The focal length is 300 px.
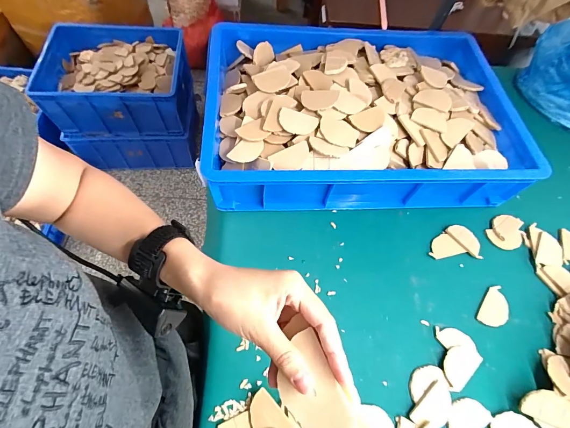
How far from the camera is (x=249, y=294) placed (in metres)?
0.230

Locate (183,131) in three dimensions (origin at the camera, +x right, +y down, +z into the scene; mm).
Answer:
(-447, -362, 1329)

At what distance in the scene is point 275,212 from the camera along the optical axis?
58.0cm

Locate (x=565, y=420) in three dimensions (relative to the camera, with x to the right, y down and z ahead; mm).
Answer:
(392, 289, 424)

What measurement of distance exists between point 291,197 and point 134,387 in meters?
0.401

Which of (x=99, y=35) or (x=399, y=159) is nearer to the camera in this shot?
(x=399, y=159)

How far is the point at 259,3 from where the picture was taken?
2.367 m

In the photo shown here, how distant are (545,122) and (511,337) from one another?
1.955 feet

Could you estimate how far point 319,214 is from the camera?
1.925 feet

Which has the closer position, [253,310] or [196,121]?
[253,310]

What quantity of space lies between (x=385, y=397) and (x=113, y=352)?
0.400m

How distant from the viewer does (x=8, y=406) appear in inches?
5.68

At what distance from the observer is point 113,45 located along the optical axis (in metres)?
1.283

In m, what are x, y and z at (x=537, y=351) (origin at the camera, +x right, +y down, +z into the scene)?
(0.418, 0.228, 0.501)

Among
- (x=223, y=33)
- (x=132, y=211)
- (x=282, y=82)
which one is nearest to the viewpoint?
(x=132, y=211)

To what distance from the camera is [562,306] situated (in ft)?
1.740

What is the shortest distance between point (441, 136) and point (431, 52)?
282mm

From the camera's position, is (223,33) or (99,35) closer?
(223,33)

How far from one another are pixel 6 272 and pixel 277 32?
70.4cm

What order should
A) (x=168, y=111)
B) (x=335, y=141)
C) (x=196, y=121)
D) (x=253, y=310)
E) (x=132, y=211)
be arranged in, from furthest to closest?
(x=196, y=121)
(x=168, y=111)
(x=335, y=141)
(x=132, y=211)
(x=253, y=310)

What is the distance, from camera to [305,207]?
58.6 cm

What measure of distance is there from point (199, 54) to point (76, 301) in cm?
181.8

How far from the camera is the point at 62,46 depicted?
1305 mm
